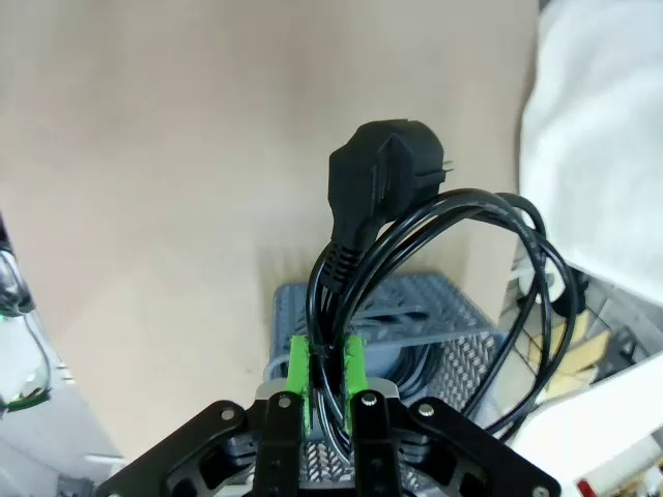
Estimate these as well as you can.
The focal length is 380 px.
pixel column 479, row 268 z distance from camera: 428mm.
pixel column 211, row 377 depth: 441mm.
measured depth of pixel column 361, row 324: 317mm.
camera-to-pixel column 552, row 433 distance: 680mm.
pixel column 140, row 148 depth: 306mm.
